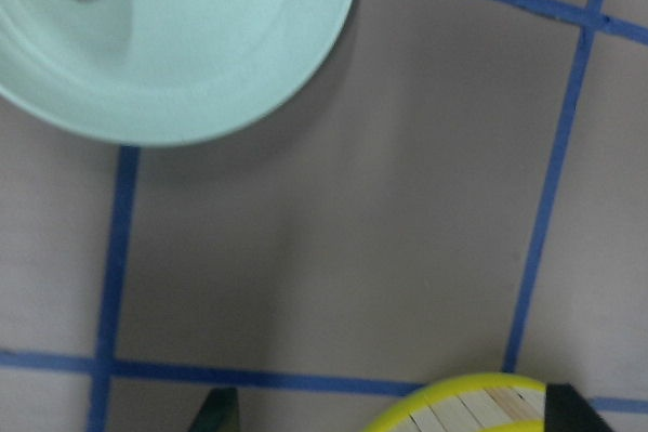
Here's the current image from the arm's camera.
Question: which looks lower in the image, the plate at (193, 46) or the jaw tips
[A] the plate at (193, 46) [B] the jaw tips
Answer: B

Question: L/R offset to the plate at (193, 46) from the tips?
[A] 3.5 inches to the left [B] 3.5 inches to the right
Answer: A

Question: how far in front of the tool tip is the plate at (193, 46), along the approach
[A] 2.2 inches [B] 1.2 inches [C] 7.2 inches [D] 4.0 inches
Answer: D

